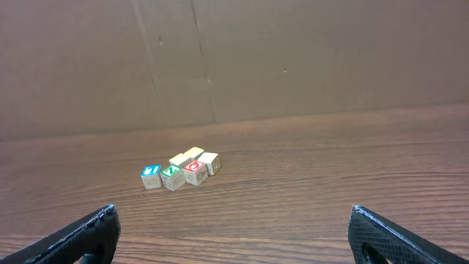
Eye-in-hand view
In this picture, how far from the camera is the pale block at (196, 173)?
Roughly 40.7 centimetres.
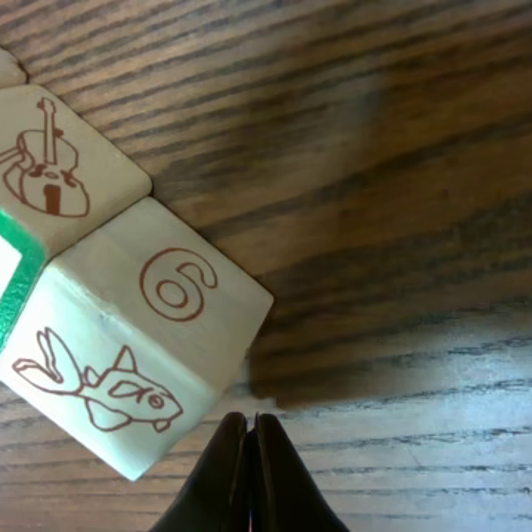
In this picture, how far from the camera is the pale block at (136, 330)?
Roughly 6.4 centimetres.
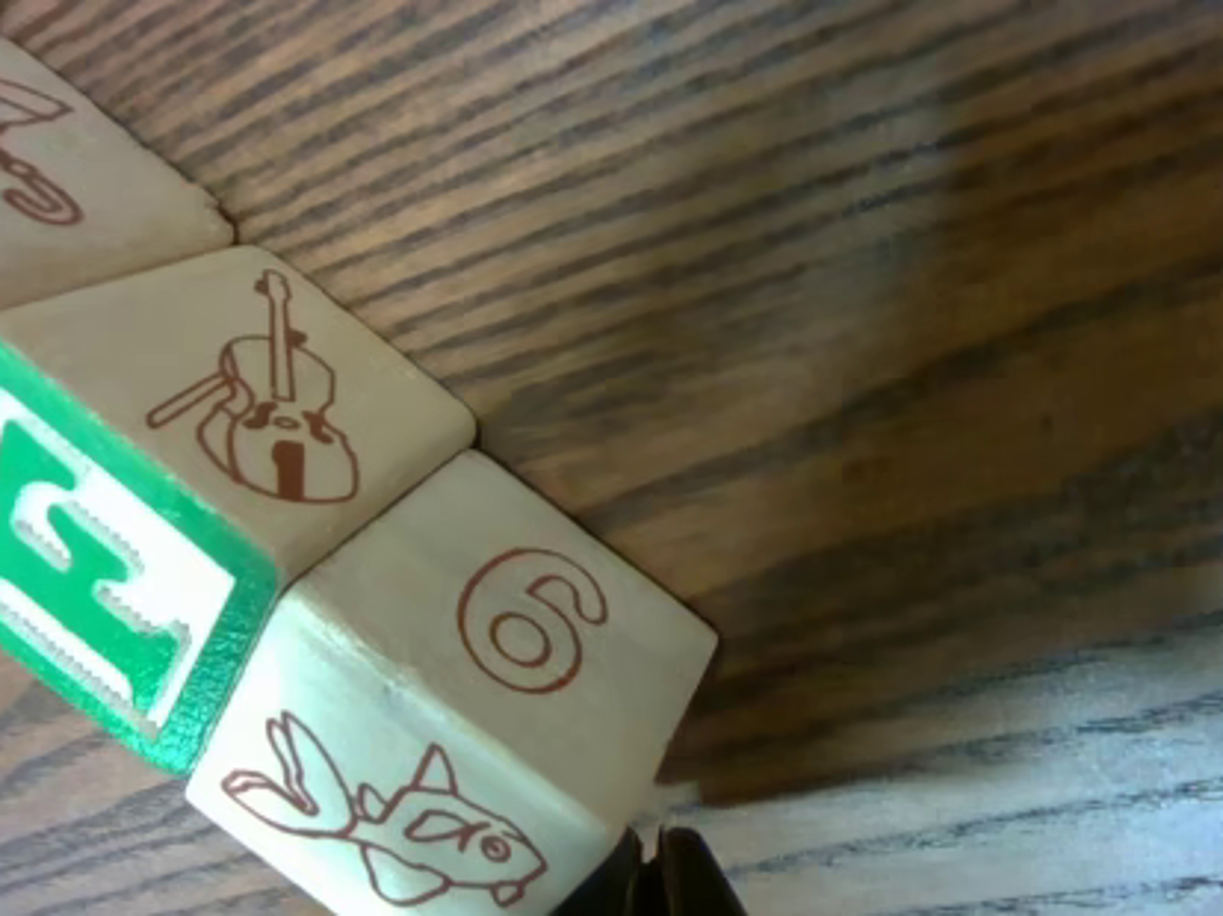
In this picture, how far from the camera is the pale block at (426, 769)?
Roughly 6.8 centimetres.
